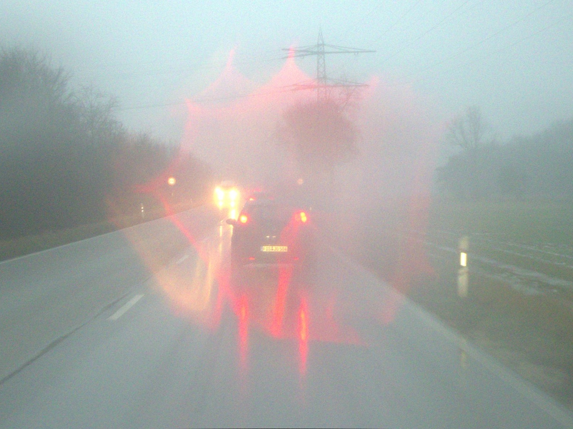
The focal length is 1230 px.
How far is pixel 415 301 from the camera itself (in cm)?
1766

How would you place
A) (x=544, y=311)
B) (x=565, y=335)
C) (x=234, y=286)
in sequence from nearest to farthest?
1. (x=565, y=335)
2. (x=544, y=311)
3. (x=234, y=286)

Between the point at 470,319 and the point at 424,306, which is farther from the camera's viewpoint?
the point at 424,306

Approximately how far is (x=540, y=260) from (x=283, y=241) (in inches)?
256

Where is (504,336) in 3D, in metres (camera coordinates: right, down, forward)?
(2.38, 1.33, 13.41)

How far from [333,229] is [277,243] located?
3.53 feet

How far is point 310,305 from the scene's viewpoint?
2266 cm

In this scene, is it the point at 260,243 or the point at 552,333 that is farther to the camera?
the point at 260,243

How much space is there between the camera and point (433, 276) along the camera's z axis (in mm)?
17438

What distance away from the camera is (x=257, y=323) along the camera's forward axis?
22.6 m

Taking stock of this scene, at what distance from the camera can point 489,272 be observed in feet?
56.9

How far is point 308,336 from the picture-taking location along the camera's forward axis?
2265cm

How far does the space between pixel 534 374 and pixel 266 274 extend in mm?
12071

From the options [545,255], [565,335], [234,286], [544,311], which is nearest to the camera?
[565,335]

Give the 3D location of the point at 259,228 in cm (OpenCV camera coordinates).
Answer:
(-50, 27, 2275)

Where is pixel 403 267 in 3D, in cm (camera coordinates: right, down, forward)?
(167, 75, 1749)

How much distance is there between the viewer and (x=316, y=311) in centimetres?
2260

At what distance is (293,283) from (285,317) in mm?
638

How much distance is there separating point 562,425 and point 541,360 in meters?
2.90

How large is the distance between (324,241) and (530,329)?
9.08m

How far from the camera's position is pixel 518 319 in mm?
14410

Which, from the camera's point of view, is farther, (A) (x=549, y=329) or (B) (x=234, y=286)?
(B) (x=234, y=286)

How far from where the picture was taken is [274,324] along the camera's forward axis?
22612mm
